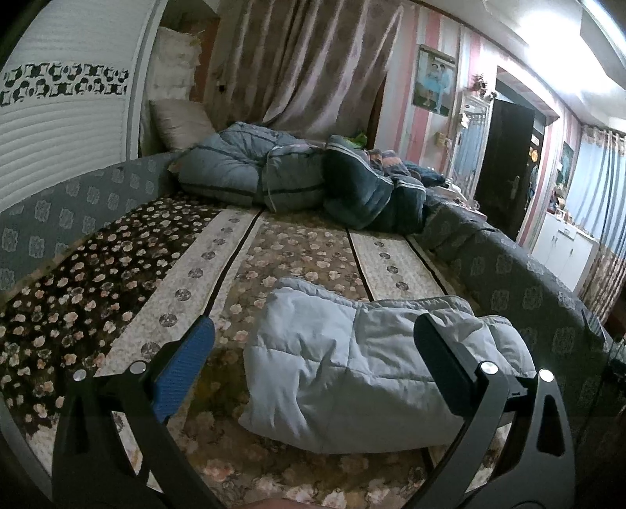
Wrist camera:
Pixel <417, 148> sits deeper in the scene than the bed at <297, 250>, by 1.1 m.
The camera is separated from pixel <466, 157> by 2.0 m.
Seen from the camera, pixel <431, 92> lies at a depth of 1.7 m.
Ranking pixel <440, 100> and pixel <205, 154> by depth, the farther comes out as pixel <440, 100>.
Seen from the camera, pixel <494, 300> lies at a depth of 0.6 m.
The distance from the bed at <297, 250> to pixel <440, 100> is 2.1 m.
